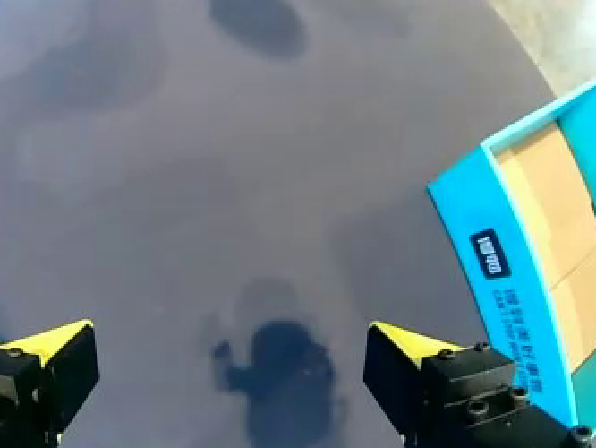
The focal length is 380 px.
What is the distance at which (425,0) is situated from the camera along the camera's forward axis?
528mm

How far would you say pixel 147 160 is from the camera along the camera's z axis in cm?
43.8

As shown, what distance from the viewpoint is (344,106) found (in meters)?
0.47

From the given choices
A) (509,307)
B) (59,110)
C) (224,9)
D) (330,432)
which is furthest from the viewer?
(224,9)

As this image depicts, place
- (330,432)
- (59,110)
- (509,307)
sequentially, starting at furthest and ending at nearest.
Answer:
(59,110), (330,432), (509,307)

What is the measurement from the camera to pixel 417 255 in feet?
1.46

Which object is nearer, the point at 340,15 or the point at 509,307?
the point at 509,307

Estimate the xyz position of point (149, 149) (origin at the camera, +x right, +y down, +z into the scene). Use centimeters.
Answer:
(-18.6, -9.3, 44.1)

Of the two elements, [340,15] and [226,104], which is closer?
[226,104]

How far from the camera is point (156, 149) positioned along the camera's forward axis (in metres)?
0.44

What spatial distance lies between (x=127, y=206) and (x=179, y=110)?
0.468ft

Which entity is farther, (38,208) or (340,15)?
(340,15)

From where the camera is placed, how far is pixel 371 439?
399 millimetres

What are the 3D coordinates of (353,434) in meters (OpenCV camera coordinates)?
(0.075, 0.251, 0.399)

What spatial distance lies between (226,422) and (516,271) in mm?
354

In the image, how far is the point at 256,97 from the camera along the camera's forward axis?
0.47m

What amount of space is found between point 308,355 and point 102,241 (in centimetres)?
28.1

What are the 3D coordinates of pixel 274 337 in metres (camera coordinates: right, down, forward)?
(-0.023, 0.129, 0.414)

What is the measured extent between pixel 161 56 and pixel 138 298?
1.090 feet

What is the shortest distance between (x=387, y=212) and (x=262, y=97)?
8.47 inches

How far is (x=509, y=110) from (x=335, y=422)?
19.53 inches

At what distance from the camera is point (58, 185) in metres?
0.42

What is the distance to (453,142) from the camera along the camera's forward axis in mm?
479
